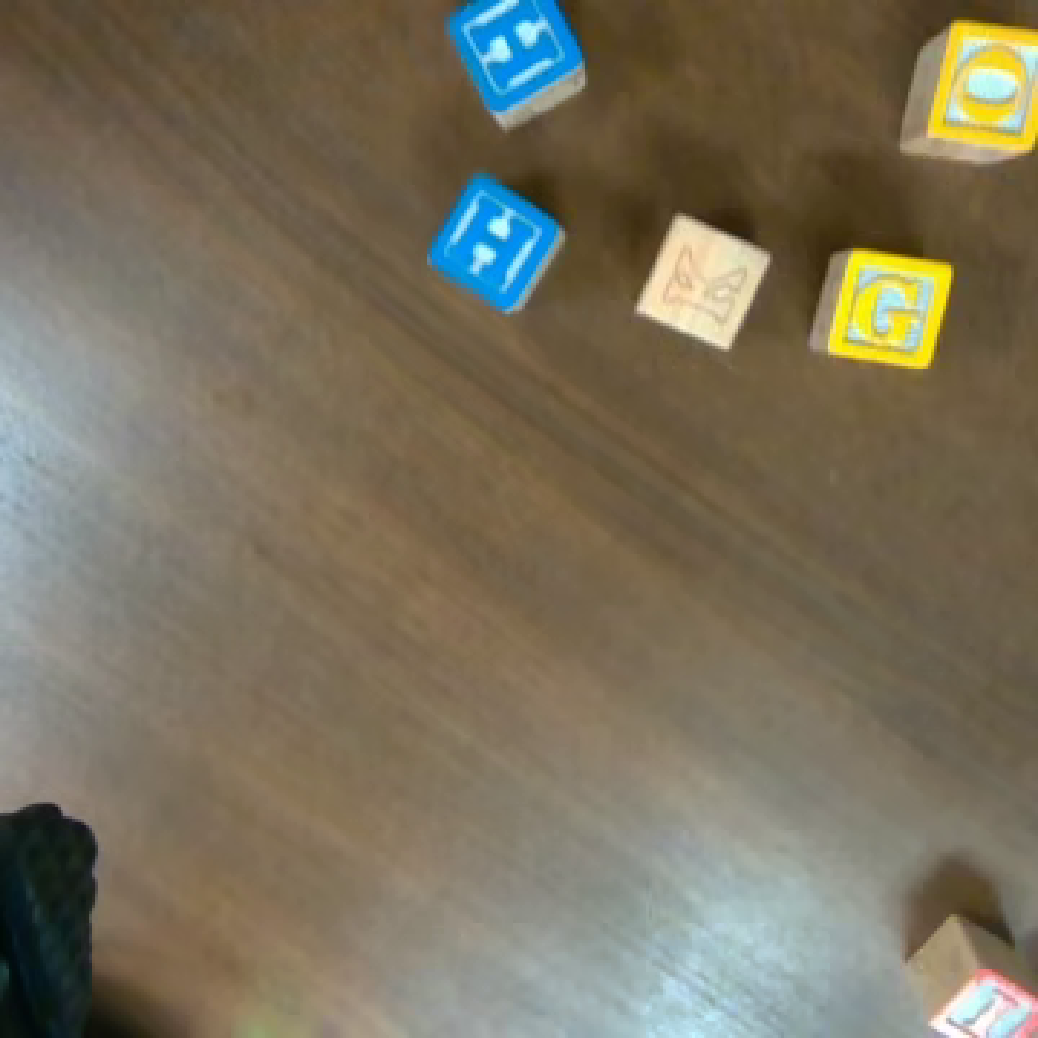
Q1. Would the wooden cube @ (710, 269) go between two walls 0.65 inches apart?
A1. No.

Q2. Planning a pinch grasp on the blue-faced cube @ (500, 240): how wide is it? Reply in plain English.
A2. That'd be about 1.3 inches.

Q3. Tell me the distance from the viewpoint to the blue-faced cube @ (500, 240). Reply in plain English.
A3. It's 11.0 inches away.

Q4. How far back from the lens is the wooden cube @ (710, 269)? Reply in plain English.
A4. That's 10.8 inches.

